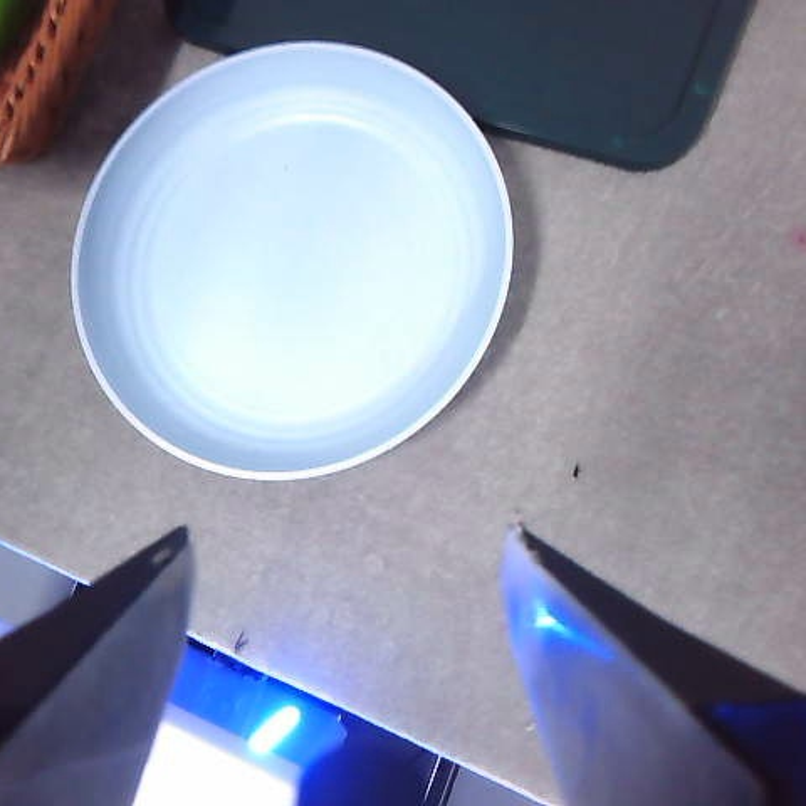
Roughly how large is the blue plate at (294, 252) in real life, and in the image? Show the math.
Real size ≈ 19.5 cm
Edge pixels: (73, 261), (511, 261)
Size in pixels = 511 - 73 = 438 px
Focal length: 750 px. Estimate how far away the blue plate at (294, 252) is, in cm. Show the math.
Distance from the camera = focal length · real size / size in pixels = 750 · 19.5 / 438 = 33.4 cm
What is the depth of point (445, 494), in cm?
32.6
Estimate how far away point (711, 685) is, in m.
0.081
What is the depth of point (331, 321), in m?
0.348
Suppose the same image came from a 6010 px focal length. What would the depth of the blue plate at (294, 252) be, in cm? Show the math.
Distance from the camera = focal length · real size / size in pixels = 6010 · 19.5 / 438 = 267.6 cm
